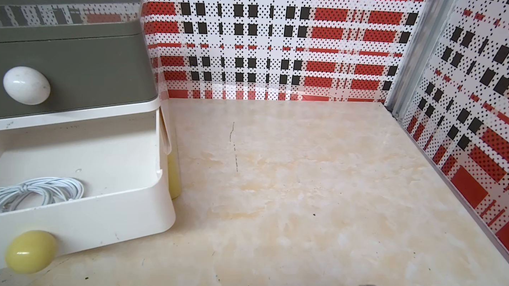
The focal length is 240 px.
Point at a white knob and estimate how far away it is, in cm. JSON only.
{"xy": [25, 83], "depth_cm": 19.6}
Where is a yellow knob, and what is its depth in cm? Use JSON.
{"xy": [32, 250], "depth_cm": 17.4}
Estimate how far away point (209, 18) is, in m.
0.51
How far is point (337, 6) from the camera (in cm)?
50.0
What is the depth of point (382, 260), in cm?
29.7
